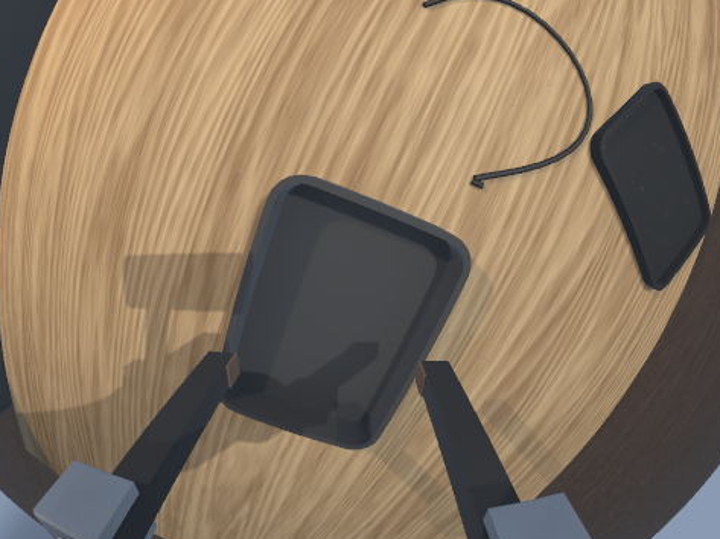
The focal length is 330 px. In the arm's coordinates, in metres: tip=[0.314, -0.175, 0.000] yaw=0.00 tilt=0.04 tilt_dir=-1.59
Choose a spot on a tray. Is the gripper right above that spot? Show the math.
Tray: pixel (338, 311)
Where the gripper would land: (334, 311)
Error right in the picture ≈ 0.003 m
Error up in the picture ≈ 0.001 m
Picture right, in the arm's axes = (cos(yaw), sin(yaw)) = (cos(0.00), sin(0.00)) = (1.000, 0.000)
Picture up, in the arm's axes = (-sin(yaw), cos(yaw)) = (0.000, 1.000)
Move = error right × picture right + error up × picture up = 0.003 × (1.000, 0.000) + 0.001 × (0.000, 1.000) = (0.003, 0.001) m
New position = tip + move = (0.314, -0.175) + (0.003, 0.001) = (0.317, -0.174) m
Length of the move = √(0.003² + 0.001²) = 0.003 m
Lined up (within 0.02 m)? 0.003 < 0.02, so yes
